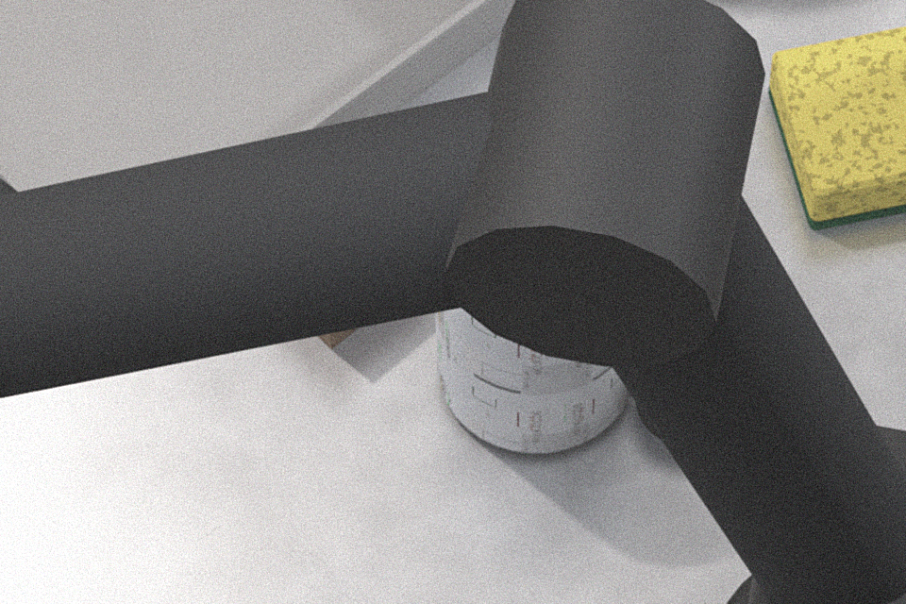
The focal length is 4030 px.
the point at (x=78, y=563) depth estimate (meters): 1.5
lens-to-point at (x=96, y=327) distance (meters): 1.2
lens-to-point at (x=638, y=186) distance (meters): 1.1
depth to the point at (x=187, y=432) (meters): 1.5
depth reading for the point at (x=317, y=14) (meters): 1.6
